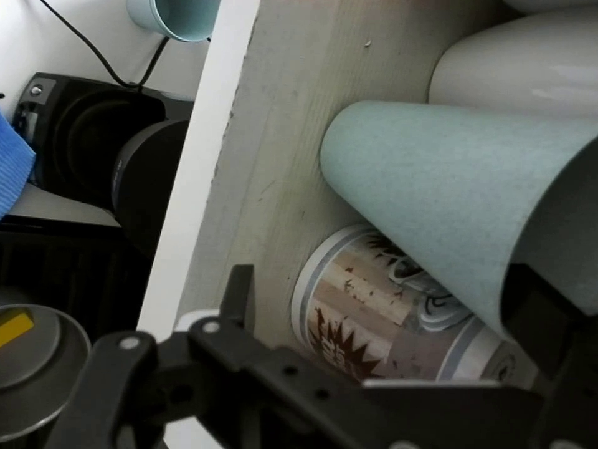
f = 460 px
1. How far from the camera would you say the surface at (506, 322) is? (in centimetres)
15.6 cm
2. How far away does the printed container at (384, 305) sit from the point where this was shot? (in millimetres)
231 mm
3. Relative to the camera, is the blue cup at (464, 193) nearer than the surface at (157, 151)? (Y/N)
Y
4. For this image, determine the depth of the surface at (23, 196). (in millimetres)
614 mm
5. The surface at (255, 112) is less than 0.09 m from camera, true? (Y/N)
N
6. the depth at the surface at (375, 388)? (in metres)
0.094 m
